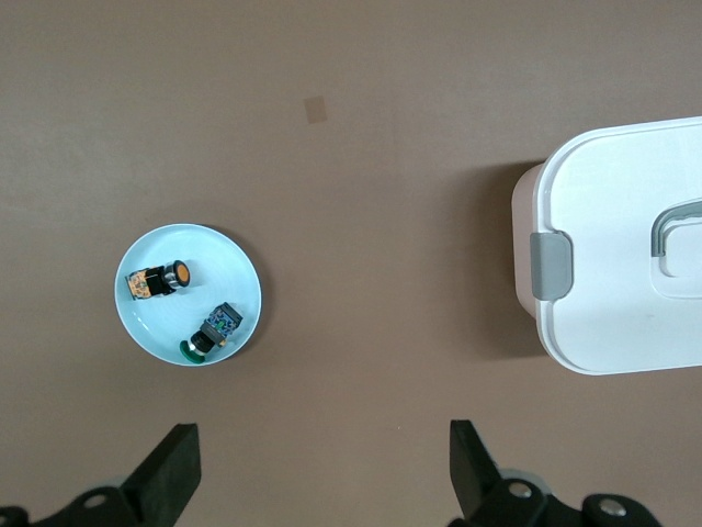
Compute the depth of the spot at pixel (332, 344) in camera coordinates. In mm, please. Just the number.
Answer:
568
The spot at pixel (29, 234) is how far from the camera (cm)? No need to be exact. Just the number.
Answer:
54
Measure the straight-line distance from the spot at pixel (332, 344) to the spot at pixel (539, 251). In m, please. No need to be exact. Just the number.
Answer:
0.29
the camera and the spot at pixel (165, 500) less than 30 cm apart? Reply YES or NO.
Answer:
YES
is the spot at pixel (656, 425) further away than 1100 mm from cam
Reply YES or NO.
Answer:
NO
